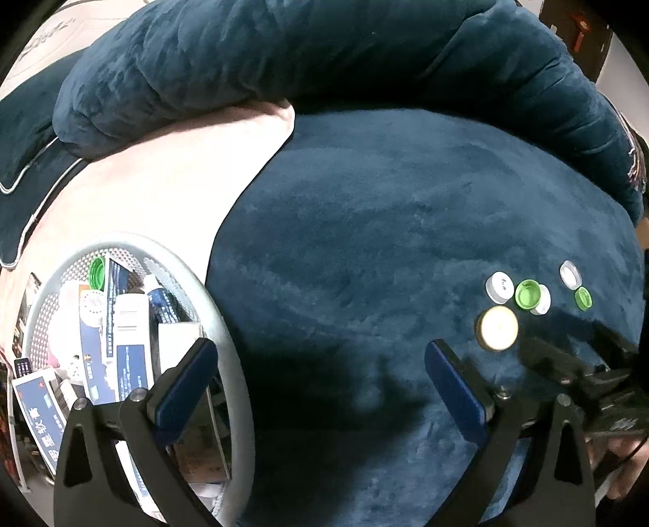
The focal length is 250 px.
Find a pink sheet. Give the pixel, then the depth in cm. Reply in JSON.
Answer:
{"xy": [162, 183], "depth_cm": 27.4}

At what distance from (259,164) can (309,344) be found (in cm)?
22.4

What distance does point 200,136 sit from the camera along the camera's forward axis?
334mm

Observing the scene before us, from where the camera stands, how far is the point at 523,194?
0.279 m

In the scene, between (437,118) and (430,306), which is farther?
(437,118)

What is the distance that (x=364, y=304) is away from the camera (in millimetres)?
202

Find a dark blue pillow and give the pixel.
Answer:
(243, 61)

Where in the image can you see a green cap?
(97, 274)

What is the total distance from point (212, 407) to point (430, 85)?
1.606 ft

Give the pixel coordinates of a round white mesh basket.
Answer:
(215, 327)

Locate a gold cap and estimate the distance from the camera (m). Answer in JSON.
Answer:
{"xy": [498, 327], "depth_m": 0.171}

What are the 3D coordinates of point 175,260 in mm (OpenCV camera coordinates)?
(-95, -6, 140)

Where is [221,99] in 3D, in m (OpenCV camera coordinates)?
(-0.167, -0.279, 0.312)

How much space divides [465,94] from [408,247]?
1.122 feet

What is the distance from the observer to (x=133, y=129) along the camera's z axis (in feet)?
1.011

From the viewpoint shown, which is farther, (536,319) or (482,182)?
(482,182)

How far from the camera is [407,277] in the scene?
0.213 m

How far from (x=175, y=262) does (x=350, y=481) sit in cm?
20.2

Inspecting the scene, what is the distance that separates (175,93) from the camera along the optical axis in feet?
0.880

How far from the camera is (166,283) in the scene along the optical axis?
0.499 ft

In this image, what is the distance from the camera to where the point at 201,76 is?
0.251m
